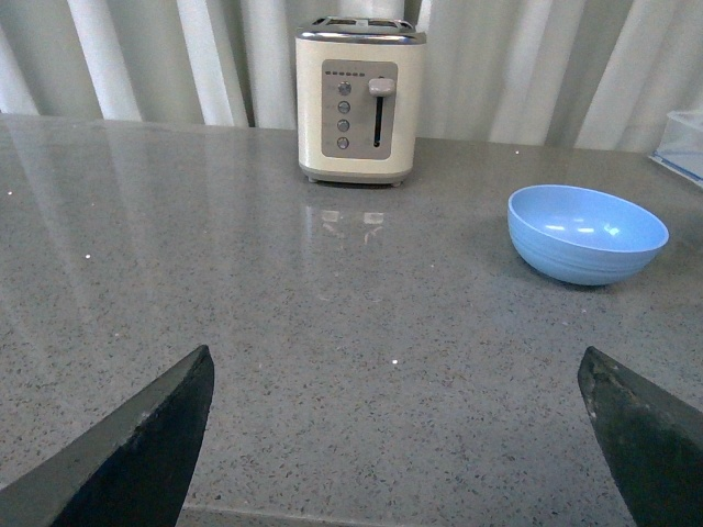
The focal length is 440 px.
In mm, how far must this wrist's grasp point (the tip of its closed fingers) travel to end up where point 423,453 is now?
178

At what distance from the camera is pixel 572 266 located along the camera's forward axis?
0.376m

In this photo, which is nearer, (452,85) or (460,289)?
(460,289)

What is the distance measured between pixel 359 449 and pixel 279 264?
212 millimetres

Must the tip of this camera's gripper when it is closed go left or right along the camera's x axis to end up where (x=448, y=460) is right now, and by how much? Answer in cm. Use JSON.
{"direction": "right", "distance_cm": 4.7}

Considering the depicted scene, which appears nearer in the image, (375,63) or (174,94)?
(375,63)

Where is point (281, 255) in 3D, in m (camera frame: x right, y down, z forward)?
(-0.068, -0.015, 0.434)

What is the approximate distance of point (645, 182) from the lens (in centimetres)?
65.1

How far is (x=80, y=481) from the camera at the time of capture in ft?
0.200

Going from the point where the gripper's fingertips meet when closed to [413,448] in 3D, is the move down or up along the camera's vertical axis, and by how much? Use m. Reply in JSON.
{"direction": "down", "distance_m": 0.084}

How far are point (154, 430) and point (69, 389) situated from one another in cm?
26.1

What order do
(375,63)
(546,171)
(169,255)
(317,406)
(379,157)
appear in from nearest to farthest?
(317,406)
(169,255)
(375,63)
(379,157)
(546,171)

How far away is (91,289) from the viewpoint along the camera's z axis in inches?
14.76

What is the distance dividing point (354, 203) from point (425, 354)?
0.268 m

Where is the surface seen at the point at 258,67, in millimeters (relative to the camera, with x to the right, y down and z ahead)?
(-158, -346, 744)

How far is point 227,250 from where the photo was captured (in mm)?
438

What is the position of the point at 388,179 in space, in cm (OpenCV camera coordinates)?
(4.8, -11.8, 57.0)

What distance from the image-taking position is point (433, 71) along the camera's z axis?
71.8cm

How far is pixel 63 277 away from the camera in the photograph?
38.9 cm

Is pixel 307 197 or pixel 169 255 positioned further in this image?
pixel 307 197

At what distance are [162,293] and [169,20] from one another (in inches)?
22.80

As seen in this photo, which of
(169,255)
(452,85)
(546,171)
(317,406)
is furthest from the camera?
(452,85)

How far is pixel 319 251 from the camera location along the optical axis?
443mm

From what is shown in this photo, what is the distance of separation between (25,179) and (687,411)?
0.713 metres

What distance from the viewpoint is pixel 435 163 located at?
2.245 feet

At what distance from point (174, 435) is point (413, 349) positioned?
0.261m

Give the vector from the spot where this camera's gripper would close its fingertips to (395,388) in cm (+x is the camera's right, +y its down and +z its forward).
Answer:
(2.1, 5.8, 19.3)
